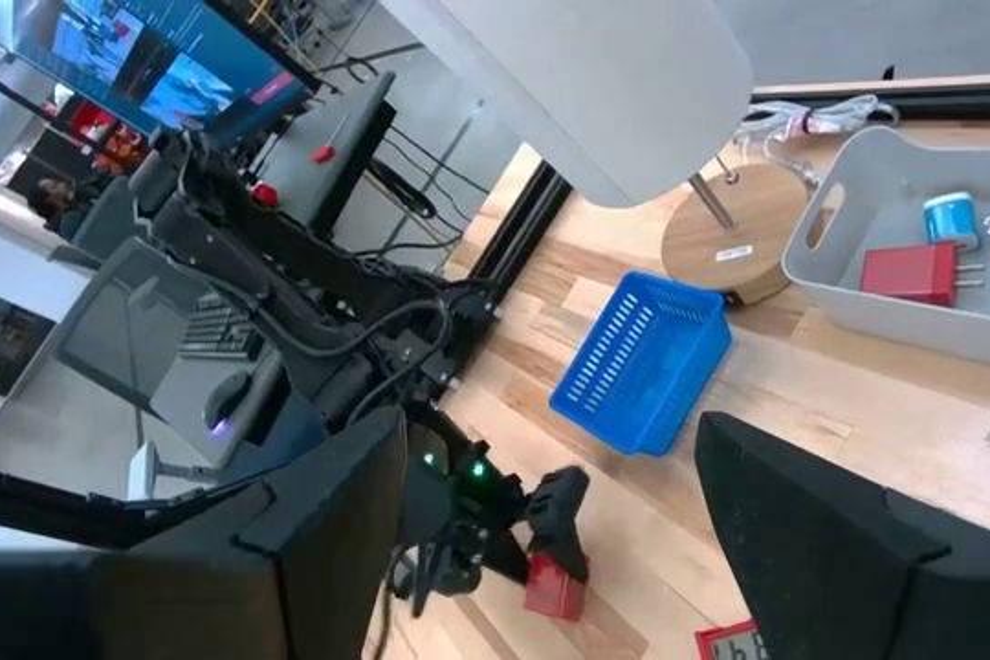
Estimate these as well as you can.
Q1. Tallying items from right to left across the image, does the red plug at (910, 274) get tallied before the red charger block at (556, 593)?
A1. yes

Q2. In a mirror-image copy of this photo, is the red plug to the left or right of the red charger block at (556, 593)?
A2. left

Q3. Does a band rising from the image's bottom edge touch the red plug before it touches the red charger block at (556, 593)?
A3. no

